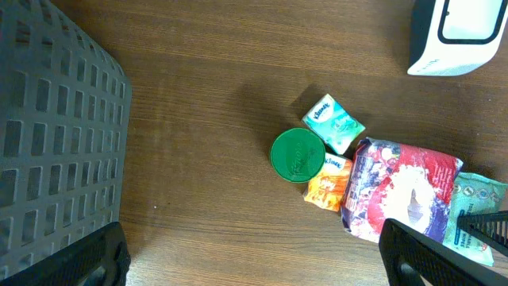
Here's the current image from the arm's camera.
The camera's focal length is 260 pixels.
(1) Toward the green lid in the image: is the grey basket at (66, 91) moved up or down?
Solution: down
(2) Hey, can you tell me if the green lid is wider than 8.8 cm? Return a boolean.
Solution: false
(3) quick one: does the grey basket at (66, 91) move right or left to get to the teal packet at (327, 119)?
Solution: right
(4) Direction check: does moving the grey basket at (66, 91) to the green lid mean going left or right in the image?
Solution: right
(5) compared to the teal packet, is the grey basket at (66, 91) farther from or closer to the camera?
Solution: closer
